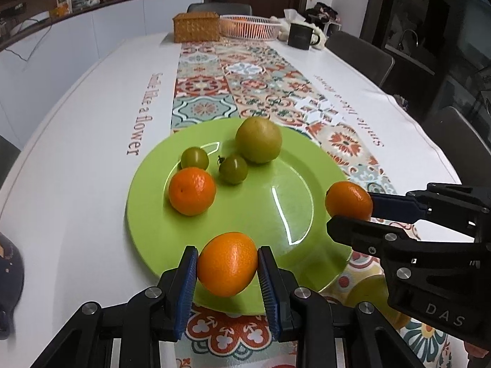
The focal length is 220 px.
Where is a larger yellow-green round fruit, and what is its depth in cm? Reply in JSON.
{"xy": [258, 136], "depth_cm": 20.3}
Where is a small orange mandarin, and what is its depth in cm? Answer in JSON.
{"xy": [191, 187], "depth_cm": 16.9}
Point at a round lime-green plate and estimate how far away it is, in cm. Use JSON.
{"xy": [278, 206], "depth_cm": 20.2}
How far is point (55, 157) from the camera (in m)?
0.242
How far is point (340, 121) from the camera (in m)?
0.319
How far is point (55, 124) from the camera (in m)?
0.298
